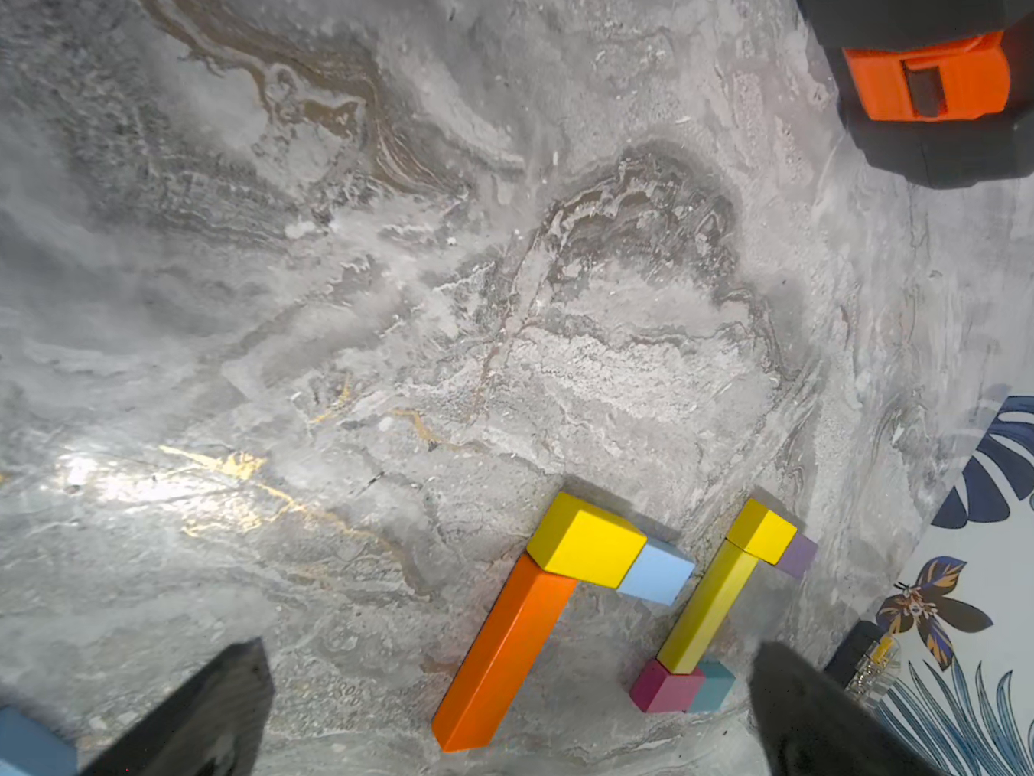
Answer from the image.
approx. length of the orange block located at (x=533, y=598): 3.5 inches
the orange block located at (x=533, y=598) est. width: 1.2 inches
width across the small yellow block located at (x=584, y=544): 1.3 inches
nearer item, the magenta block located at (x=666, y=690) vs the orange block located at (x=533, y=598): the orange block
